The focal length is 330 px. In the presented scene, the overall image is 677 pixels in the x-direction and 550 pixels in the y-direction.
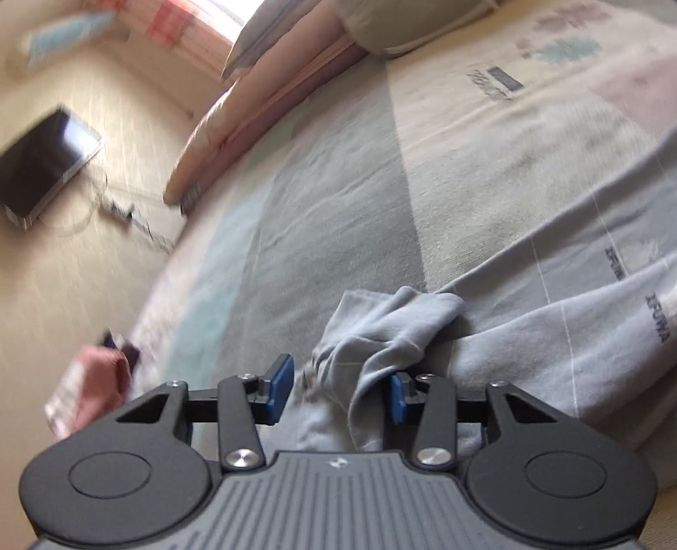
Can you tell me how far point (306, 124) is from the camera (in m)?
0.591

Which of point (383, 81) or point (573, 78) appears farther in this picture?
point (383, 81)

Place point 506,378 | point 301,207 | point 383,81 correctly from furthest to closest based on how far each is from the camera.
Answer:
point 383,81
point 301,207
point 506,378

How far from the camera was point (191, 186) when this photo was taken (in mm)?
1065

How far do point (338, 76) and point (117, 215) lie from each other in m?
1.392

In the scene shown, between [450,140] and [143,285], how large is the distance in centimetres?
160.3

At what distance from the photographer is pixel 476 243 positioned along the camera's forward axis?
0.172m

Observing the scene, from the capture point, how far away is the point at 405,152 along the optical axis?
0.905ft

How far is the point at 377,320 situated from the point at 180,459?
0.125 meters

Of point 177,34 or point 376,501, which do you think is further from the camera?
point 177,34

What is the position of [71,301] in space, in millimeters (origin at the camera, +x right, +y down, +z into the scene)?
(-1198, 108, 1095)

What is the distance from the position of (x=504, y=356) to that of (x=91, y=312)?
1.585 meters

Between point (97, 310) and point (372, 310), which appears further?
point (97, 310)

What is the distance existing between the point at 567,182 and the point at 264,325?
0.858ft

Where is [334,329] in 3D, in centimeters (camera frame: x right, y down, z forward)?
(-0.3, 3.3, 19.6)

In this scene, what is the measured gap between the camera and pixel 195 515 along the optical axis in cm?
3.9

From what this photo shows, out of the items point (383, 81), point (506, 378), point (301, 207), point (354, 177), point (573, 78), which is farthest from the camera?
point (383, 81)

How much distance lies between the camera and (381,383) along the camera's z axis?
0.136 meters

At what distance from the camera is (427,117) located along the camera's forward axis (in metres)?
0.289

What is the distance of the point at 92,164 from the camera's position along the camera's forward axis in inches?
54.29

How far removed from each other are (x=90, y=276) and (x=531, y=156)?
1.663m

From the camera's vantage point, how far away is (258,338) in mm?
281

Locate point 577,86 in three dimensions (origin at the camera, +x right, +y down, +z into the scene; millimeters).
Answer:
(186, -149, 171)
